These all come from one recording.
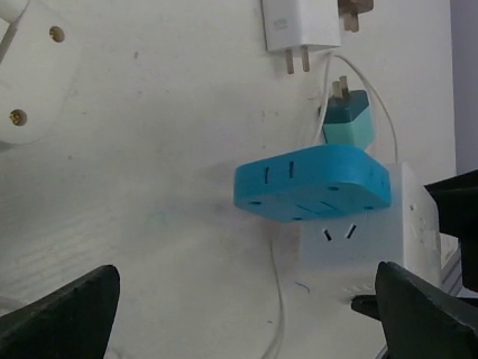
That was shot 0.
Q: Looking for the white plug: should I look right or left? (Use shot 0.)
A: Right.
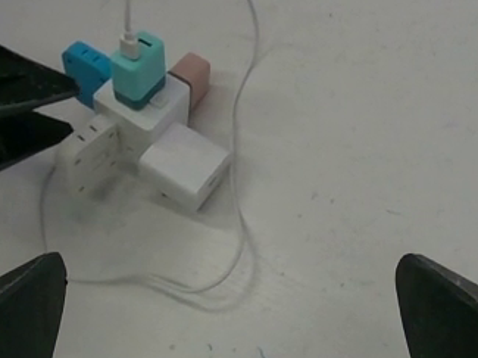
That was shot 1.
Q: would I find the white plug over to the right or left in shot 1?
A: Left.
